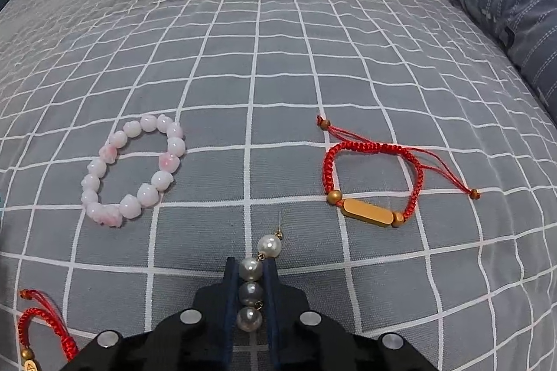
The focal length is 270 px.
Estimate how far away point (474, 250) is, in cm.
12.4
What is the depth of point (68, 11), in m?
0.343
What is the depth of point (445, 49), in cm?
24.2
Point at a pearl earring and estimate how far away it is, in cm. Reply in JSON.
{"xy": [249, 318], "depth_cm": 11.2}
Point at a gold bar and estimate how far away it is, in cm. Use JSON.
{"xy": [367, 213], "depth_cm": 13.2}
